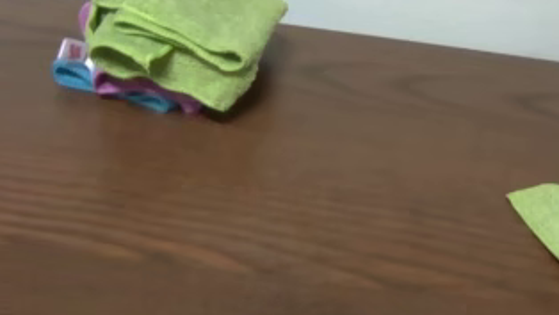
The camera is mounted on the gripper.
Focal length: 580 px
Prompt: How much distance lies between the surface at (86, 20) and the surface at (221, 59), point to point?
[1] 0.178 metres [2] 0.099 metres
Response: 2

Prompt: Which one is less deep in the scene, the surface at (383, 36) or the surface at (136, 145)?
[1] the surface at (383, 36) [2] the surface at (136, 145)
Response: 2

Prompt: Can you tell if the surface at (346, 98) is closer to the camera than the surface at (517, 306)?
[1] No [2] Yes
Response: 1

